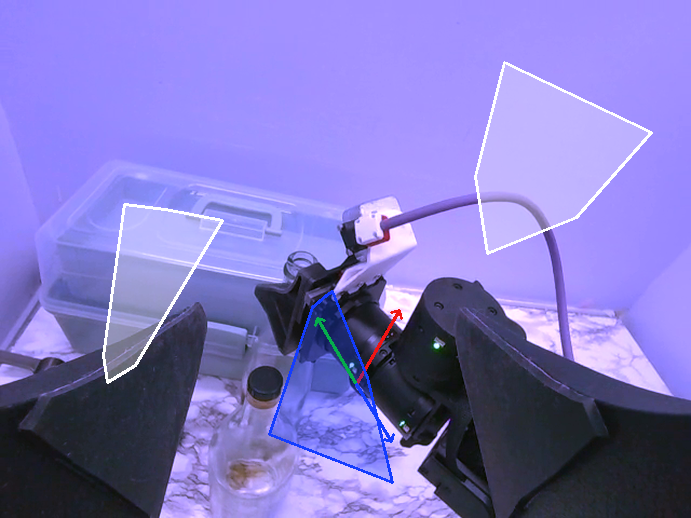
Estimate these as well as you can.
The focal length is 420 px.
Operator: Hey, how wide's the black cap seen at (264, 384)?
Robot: 0.027 m
